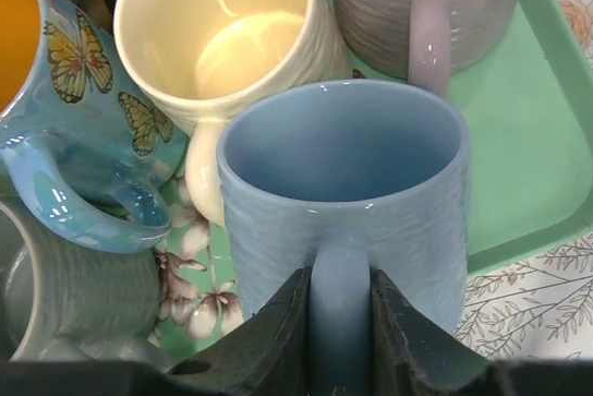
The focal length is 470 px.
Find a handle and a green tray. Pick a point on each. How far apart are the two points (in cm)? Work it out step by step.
Handle: pixel (428, 15), depth ≈ 19.0 cm
Green tray: pixel (551, 154), depth ≈ 25.1 cm
Offset across the image ≈ 9.0 cm
Depth offset = 25.1 - 19.0 = 6.1 cm
Straight-line distance = sqrt(offset across the image^2 + depth offset^2) = sqrt(9.0^2 + 6.1^2) = 10.9 cm
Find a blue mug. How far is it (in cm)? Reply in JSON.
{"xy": [88, 159], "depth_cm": 21.3}
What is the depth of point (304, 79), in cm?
19.7
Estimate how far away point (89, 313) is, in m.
0.215
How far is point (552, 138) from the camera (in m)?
0.252
